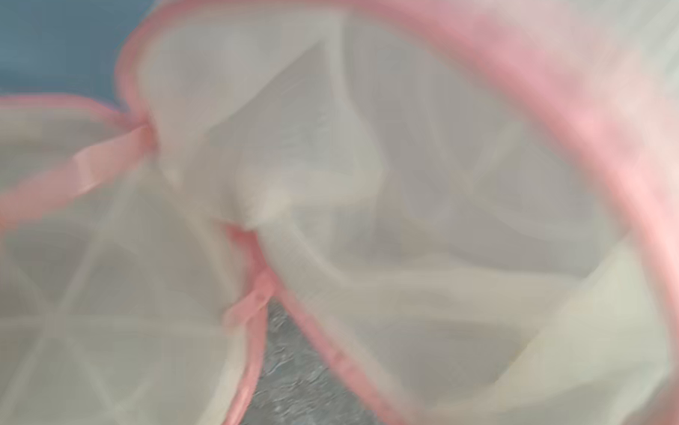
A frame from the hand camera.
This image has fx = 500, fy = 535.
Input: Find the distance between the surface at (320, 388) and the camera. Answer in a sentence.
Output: Measured from the camera, the surface at (320, 388) is 35 cm away.
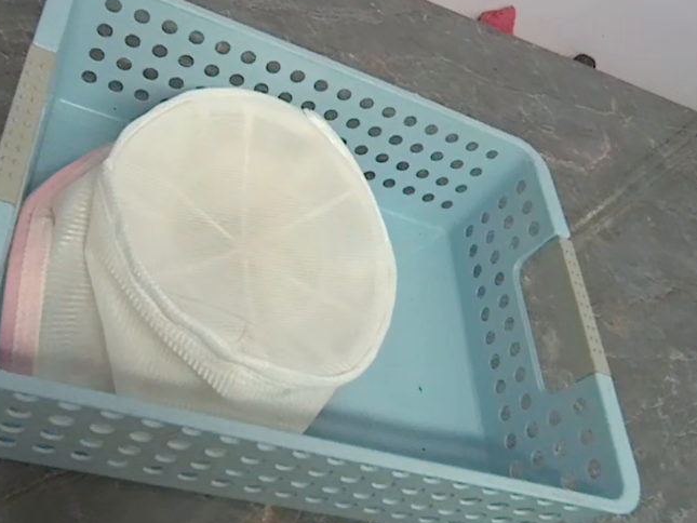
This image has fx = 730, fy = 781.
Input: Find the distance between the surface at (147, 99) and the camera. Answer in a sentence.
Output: Measured from the camera, the surface at (147, 99) is 40 cm away.
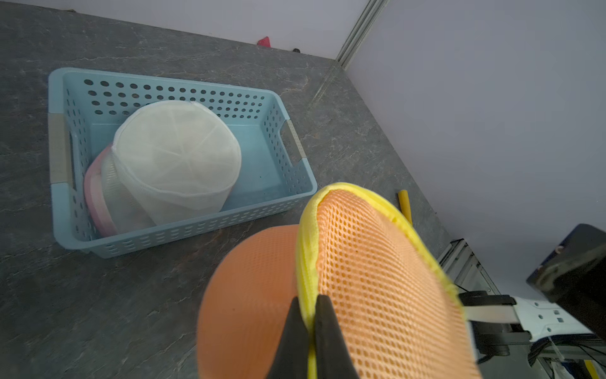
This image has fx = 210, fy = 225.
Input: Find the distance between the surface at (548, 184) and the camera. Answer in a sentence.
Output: Measured from the camera, the surface at (548, 184) is 49 cm away.
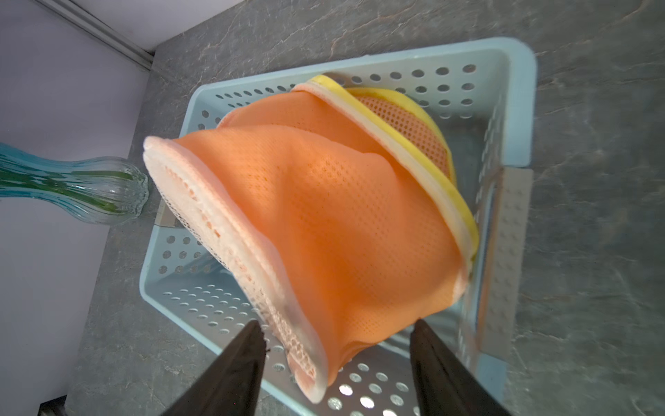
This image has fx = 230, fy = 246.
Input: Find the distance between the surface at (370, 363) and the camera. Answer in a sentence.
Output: Measured from the camera, the surface at (370, 363) is 18 cm away.
